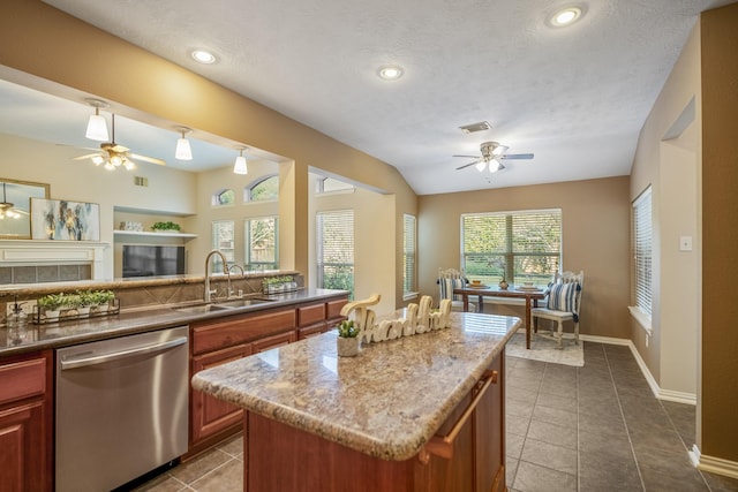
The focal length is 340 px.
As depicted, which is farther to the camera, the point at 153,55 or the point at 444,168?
the point at 444,168

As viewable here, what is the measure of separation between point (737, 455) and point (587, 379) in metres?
1.55

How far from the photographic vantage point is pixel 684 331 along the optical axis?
2.88 metres

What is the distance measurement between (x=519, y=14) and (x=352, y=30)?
103 centimetres

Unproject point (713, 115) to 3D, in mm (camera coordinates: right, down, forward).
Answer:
(2060, -780, 2043)

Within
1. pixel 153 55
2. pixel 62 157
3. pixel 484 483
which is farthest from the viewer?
pixel 62 157

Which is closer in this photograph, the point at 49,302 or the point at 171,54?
the point at 49,302

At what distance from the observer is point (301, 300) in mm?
2998

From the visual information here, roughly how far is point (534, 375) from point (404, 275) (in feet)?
8.86

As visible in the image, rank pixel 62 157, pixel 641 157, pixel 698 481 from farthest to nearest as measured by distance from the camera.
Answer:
pixel 62 157
pixel 641 157
pixel 698 481

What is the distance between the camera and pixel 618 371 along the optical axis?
12.2 feet

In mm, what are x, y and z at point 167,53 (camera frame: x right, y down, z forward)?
(-1462, -1399, 2480)

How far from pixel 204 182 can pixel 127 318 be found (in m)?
6.09

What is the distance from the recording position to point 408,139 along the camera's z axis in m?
4.34

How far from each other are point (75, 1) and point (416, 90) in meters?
2.37

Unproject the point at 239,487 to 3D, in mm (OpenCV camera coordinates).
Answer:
(-736, 1373, 1936)

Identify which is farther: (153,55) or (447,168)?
(447,168)

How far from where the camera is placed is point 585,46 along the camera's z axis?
7.74ft

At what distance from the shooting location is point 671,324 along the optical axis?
2.92 meters

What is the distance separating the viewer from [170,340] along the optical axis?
2057 mm

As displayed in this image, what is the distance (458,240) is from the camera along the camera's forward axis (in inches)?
244

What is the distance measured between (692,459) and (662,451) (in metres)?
0.15

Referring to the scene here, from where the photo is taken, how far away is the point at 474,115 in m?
3.54
